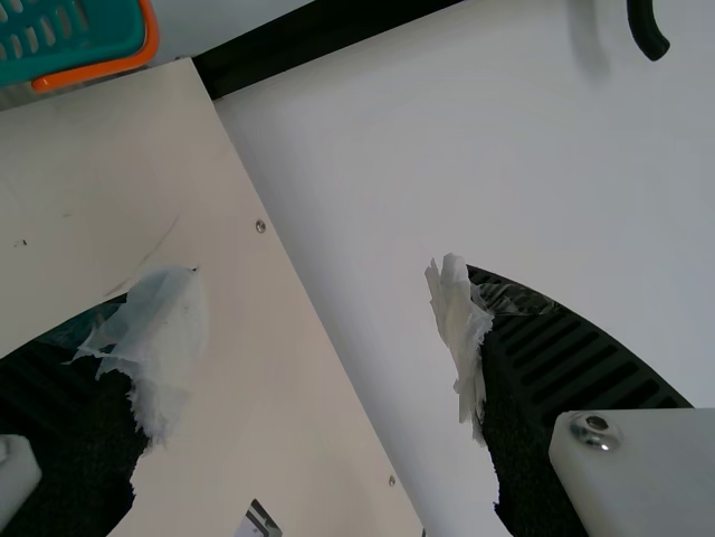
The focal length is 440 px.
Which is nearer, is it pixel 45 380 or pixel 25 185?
pixel 45 380

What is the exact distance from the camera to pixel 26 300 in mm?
242

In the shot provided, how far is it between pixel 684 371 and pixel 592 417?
0.495 metres

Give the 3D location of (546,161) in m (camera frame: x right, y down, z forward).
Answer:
(0.159, -0.084, 0.365)

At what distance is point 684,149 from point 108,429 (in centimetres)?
41.0

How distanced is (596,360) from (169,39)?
0.433m

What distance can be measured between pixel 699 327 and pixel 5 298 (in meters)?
0.560

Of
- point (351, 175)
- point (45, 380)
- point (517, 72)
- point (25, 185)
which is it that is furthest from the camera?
point (351, 175)

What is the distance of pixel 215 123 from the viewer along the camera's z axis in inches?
14.72

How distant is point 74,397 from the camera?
7.9 centimetres

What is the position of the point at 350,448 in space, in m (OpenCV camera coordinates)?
(-0.009, 0.223, 0.521)

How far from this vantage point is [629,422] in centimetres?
6.7

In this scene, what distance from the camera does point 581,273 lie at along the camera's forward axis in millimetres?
416

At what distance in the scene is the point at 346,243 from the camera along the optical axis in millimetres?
466

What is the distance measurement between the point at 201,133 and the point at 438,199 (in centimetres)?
21.6

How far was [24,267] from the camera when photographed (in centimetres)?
24.2

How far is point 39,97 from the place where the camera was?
255 mm

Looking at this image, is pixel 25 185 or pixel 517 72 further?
pixel 517 72

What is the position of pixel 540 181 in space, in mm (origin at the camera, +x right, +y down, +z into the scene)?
(158, -69, 375)

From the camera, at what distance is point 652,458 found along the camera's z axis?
6.2cm

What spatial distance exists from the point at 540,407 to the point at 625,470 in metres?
0.016

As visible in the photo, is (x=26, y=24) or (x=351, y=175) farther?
(x=351, y=175)

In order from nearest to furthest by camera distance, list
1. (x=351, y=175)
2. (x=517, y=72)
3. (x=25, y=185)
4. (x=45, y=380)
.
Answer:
1. (x=45, y=380)
2. (x=25, y=185)
3. (x=517, y=72)
4. (x=351, y=175)
